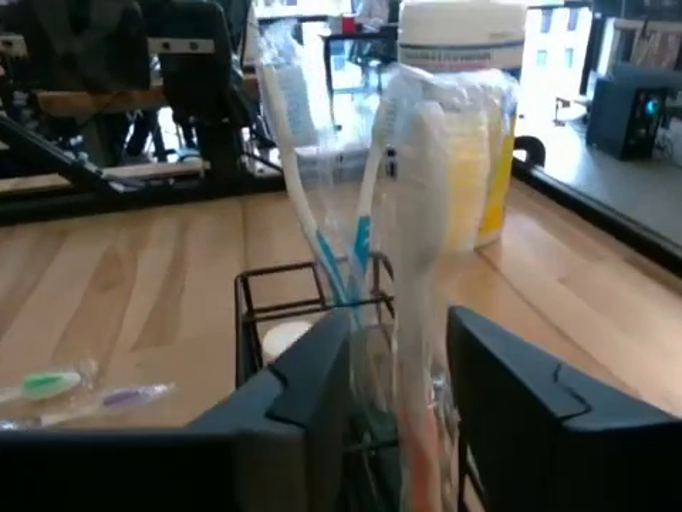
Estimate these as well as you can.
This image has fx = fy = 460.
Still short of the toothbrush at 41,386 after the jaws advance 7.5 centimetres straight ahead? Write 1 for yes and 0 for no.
1
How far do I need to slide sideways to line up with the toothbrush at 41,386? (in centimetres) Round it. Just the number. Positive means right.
-21
